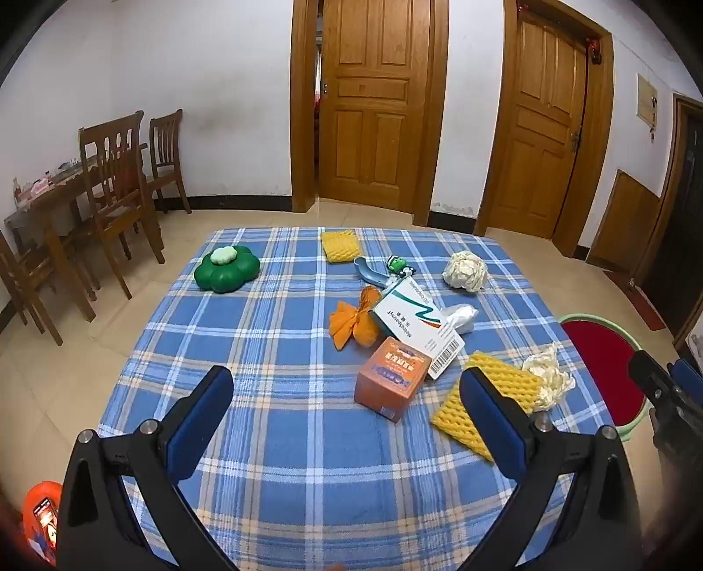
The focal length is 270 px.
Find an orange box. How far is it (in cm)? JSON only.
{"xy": [391, 384], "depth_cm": 18.9}
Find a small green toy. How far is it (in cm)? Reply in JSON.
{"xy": [398, 266], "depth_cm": 37.1}
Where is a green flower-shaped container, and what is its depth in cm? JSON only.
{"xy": [227, 268], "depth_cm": 33.1}
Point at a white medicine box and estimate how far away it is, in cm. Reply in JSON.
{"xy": [418, 323], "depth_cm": 23.3}
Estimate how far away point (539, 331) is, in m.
0.289
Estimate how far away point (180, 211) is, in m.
2.016
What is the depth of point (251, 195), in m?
1.897
